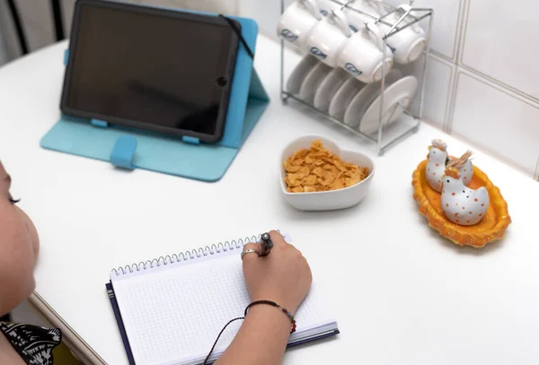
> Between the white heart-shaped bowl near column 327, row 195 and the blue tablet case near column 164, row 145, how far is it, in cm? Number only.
27.4
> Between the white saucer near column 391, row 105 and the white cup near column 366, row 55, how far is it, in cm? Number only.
8.6
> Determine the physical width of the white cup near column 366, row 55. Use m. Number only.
0.076
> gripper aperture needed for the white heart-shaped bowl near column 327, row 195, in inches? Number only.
4.4
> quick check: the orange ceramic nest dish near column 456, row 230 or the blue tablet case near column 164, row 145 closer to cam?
orange ceramic nest dish
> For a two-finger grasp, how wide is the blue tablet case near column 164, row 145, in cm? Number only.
22.8
